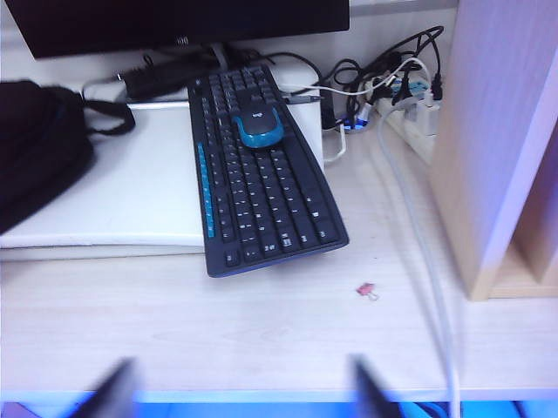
**Question:** Straight-line distance, the small pink clip at (x=365, y=289) to pixel (x=466, y=289)?
a) 7.4 inches
b) 4.0 inches
**Answer:** b

**Question:** Is the camera closer to the small pink clip at (x=365, y=289) than to pixel (x=487, y=115)?
a) Yes
b) No
**Answer:** b

**Question:** Report the depth value at pixel (x=290, y=367).
a) 8.3 inches
b) 14.8 inches
**Answer:** b

